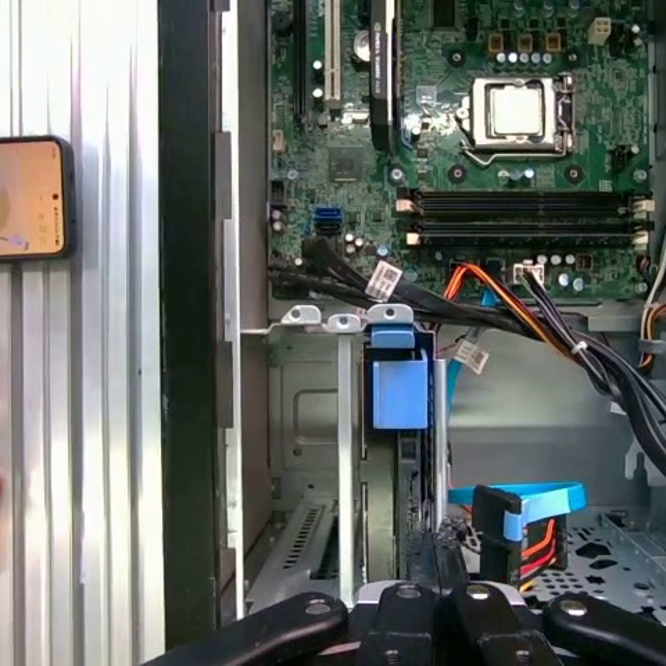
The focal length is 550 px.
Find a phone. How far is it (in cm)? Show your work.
Pixel: (15, 181)
Edges: (15, 138), (15, 258)
Apparent size = 258 - 138 = 120 px
Actual size: about 7.8 cm
Depth = focal length * actual size / apparent size = 550 * 7.8 / 120 = 35.8 cm
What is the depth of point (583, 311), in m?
0.363
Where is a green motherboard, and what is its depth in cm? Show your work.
Pixel: (437, 197)
Edges: (272, 150), (650, 150)
Apparent size = 650 - 272 = 378 px
Actual size: about 24.2 cm
Depth = focal length * actual size / apparent size = 550 * 24.2 / 378 = 35.2 cm
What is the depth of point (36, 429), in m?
0.366
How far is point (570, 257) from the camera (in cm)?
34.2
